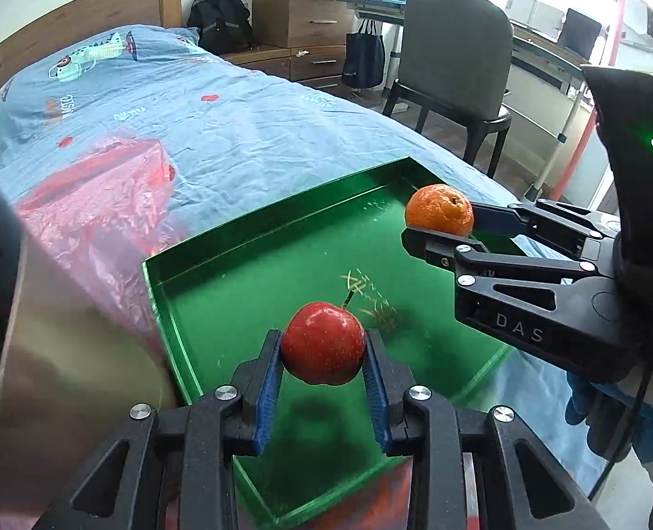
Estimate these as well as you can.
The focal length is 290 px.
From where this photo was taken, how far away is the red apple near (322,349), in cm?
9.8
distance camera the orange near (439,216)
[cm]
15.6
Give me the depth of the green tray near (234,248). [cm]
25.4
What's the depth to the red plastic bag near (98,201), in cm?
27.5
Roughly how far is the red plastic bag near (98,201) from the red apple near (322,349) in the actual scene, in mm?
354
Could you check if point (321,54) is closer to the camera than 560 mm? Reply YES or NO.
NO
